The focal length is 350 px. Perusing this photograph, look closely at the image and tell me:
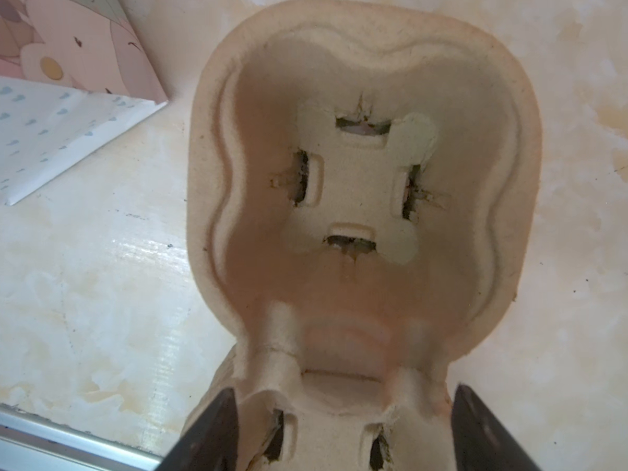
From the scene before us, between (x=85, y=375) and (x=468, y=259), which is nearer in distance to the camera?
(x=468, y=259)

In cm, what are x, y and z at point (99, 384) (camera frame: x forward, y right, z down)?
(22.7, -12.7, 8.2)

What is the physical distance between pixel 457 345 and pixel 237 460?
74 millimetres

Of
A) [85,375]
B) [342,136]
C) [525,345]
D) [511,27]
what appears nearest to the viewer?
[342,136]

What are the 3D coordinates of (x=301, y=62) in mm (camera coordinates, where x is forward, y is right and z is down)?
(113, -4, -54)

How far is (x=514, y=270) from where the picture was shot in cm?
10.8

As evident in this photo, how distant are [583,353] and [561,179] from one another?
9.5 centimetres

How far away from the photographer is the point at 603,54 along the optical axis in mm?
160

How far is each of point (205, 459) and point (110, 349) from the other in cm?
16.8

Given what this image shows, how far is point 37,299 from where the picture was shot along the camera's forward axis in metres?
0.219

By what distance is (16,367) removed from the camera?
0.231 m

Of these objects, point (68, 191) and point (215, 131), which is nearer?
point (215, 131)

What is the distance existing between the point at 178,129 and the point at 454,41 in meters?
0.146

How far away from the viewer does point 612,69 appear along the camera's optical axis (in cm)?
16.1

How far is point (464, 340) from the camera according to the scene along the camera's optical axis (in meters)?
0.115

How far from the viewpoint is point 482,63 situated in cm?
9.9

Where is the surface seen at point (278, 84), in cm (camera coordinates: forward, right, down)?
(12.0, -1.2, -4.9)

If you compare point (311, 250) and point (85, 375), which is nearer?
point (311, 250)

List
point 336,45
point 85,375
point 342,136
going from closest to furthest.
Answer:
point 336,45
point 342,136
point 85,375

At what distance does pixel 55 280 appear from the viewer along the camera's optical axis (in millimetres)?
216

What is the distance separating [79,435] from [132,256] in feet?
0.377

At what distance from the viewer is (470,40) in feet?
0.320

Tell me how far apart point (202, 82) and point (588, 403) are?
9.96 inches
